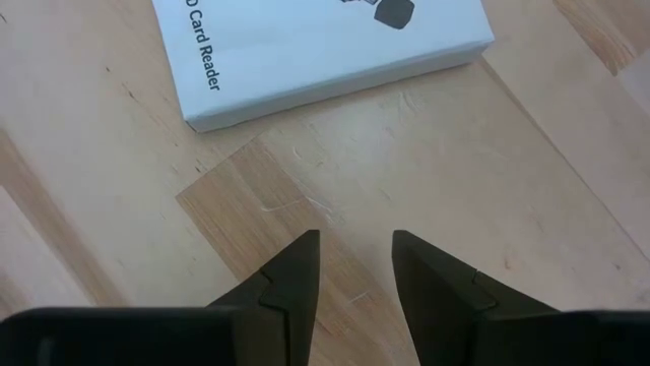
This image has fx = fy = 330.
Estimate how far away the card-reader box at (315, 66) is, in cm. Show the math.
True size ≈ 10.4 cm
Edges: (170, 66), (455, 66)
Size in the image = 455 - 170 = 285 px
Depth = focal length · true size / size in the image = 330 · 10.4 / 285 = 12.0 cm
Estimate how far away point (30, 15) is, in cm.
11.6
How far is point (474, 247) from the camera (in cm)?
12.3
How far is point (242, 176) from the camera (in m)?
0.118
